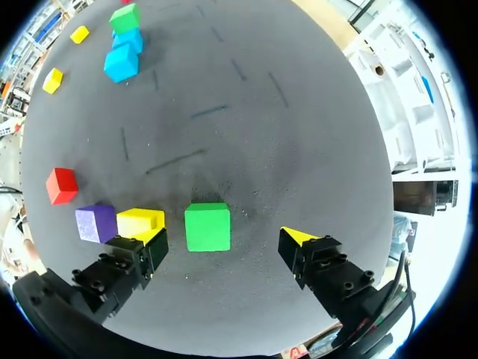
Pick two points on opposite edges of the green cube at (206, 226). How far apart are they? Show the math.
Real size ≈ 2.9 cm
Endpoints: (185, 226), (230, 226)
Size in pixels = 230 - 185 = 45 px
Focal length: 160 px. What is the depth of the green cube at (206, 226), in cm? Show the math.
Distance from the camera = focal length × real size / size in pixels = 160 × 2.9 / 45 = 10.3 cm
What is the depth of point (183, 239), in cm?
12.7
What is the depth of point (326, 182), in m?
0.139
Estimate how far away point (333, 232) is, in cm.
13.9
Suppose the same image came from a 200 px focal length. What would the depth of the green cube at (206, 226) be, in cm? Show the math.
Distance from the camera = focal length × real size / size in pixels = 200 × 2.9 / 45 = 12.9 cm
